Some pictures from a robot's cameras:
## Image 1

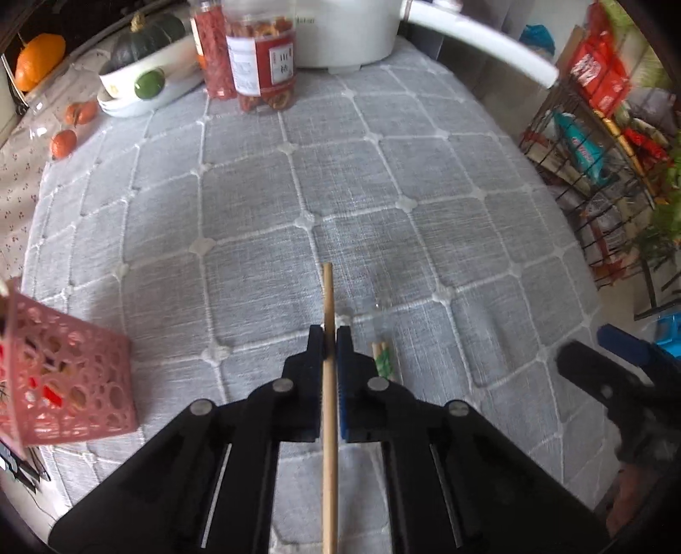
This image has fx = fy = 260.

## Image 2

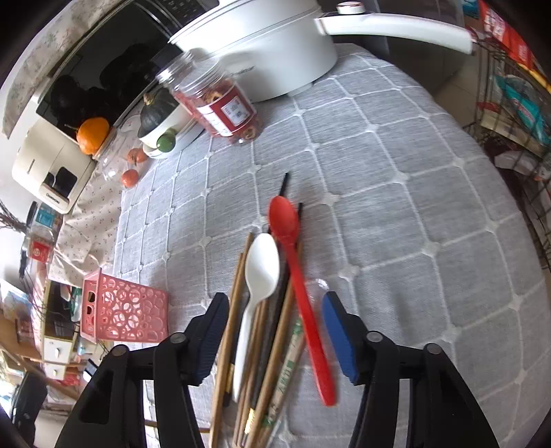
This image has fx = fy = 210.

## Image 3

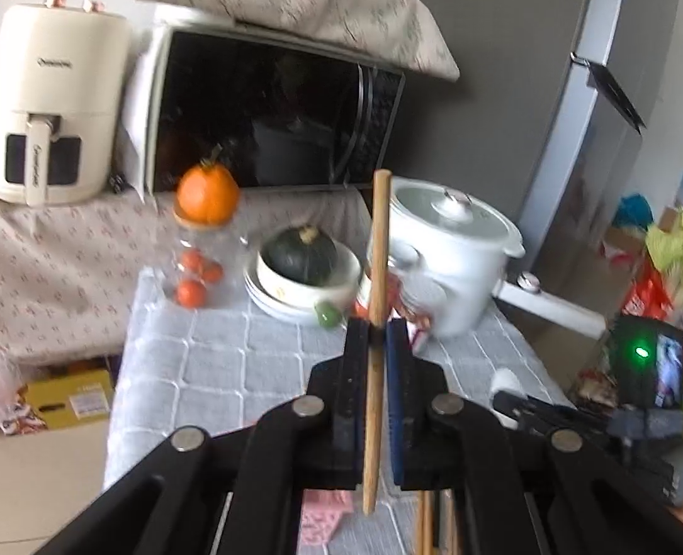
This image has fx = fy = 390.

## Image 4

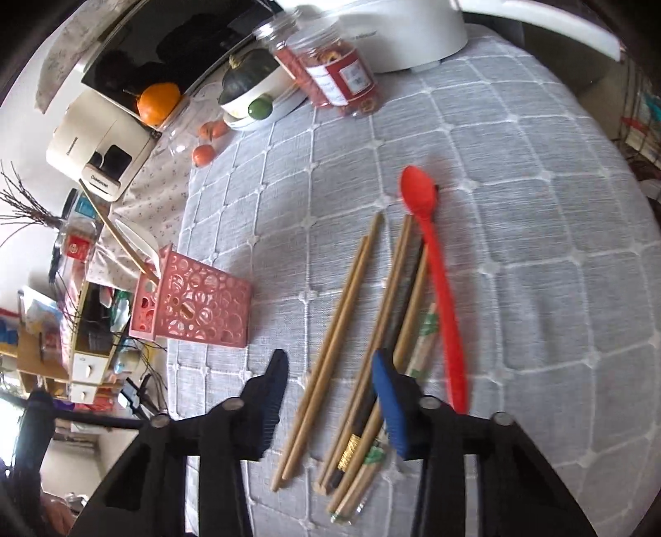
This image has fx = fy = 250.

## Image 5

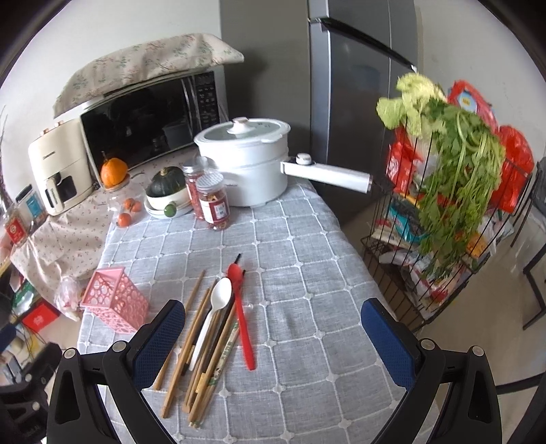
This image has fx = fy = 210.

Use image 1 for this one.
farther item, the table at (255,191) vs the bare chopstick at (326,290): the table
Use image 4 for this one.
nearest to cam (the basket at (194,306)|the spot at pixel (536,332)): the spot at pixel (536,332)
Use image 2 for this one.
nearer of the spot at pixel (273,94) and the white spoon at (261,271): the white spoon at (261,271)
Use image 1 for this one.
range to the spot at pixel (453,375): 0.137 m
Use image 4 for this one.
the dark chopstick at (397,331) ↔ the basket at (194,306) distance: 0.159 m
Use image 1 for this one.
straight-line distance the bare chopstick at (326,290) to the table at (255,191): 0.091 m
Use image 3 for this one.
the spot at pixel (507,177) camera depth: 0.717 m
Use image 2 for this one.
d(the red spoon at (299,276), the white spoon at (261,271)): 0.032 m
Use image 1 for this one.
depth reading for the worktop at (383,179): 0.185 m
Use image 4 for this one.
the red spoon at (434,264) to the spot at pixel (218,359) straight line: 0.229 m
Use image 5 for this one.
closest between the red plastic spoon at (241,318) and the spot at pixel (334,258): the red plastic spoon at (241,318)
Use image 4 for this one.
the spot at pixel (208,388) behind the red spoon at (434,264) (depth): 0.090 m
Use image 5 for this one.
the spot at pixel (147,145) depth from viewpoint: 0.516 m
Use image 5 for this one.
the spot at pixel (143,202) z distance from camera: 0.536 m
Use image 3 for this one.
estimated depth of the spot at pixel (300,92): 0.559 m
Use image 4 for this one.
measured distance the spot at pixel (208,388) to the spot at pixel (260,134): 0.352 m
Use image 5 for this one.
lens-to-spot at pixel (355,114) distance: 0.562 m
